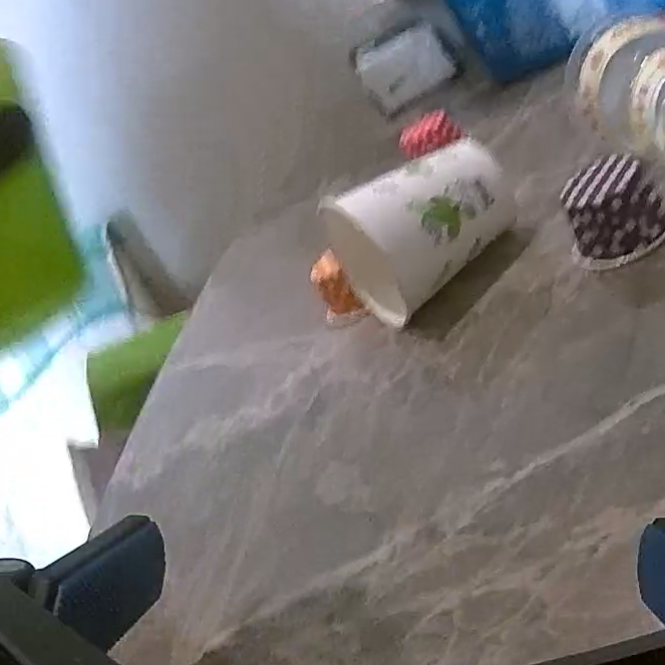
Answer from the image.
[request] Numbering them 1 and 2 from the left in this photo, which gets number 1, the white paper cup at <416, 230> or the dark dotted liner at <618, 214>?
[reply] the white paper cup
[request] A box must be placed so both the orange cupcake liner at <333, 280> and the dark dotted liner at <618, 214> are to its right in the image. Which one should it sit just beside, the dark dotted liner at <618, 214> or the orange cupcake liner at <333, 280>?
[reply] the orange cupcake liner
